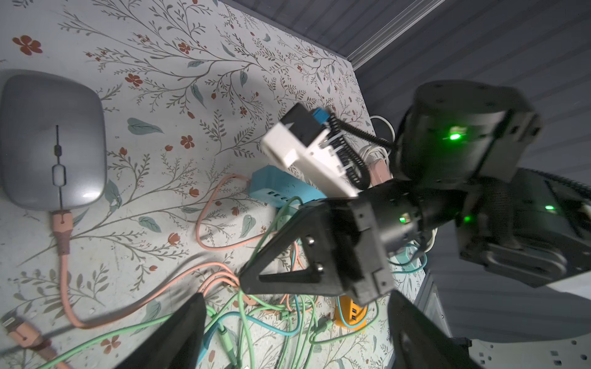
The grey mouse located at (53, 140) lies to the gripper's left.
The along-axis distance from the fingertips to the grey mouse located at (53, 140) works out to 9.6 centimeters.
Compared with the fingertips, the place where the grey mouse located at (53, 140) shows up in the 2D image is higher.
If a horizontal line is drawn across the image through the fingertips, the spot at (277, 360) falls below it.
